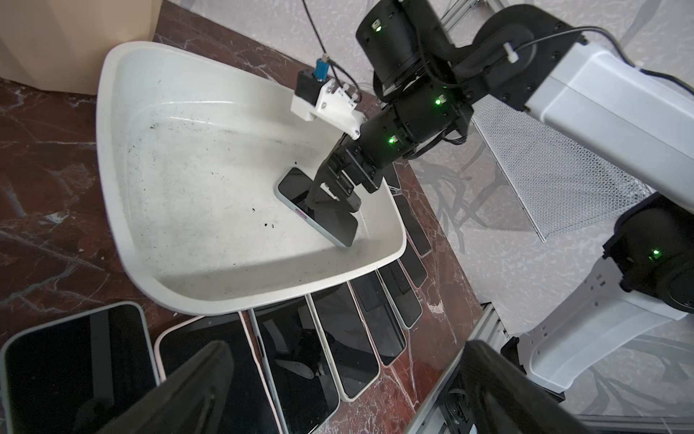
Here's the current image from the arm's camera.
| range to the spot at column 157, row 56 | 26 centimetres |
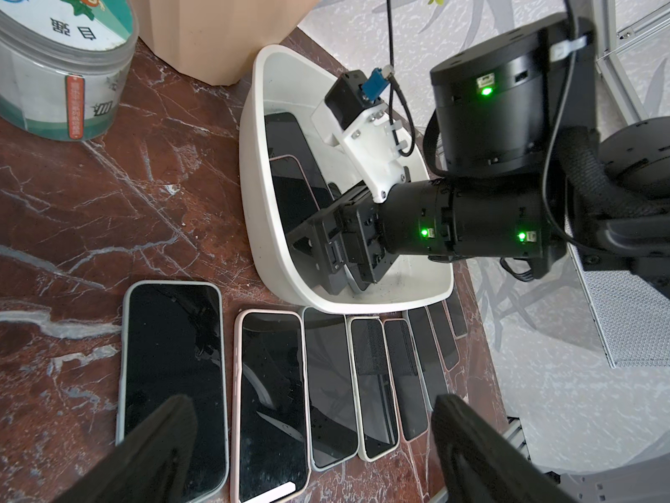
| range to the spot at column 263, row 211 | 24 centimetres |
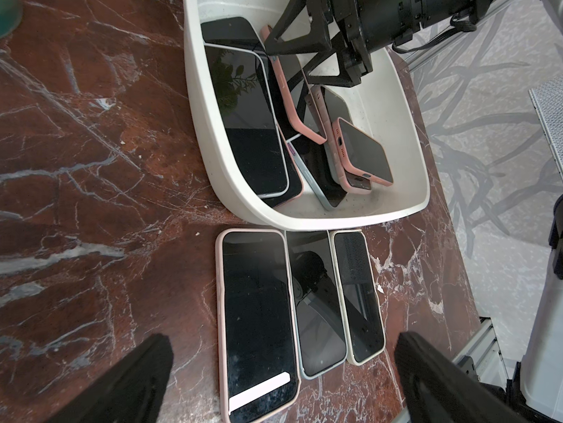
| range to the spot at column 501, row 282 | 60 centimetres |
